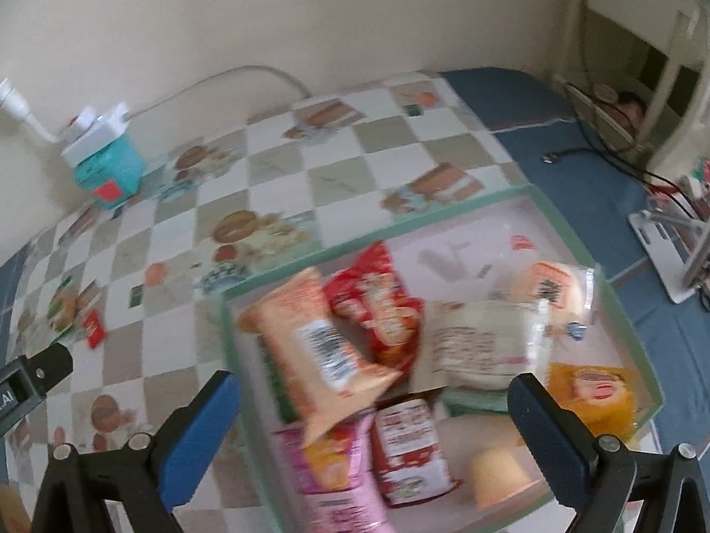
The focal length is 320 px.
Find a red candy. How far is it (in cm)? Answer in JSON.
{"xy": [367, 293], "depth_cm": 21.2}
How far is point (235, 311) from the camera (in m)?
0.25
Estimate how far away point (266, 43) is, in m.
0.32
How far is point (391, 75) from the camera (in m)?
0.42
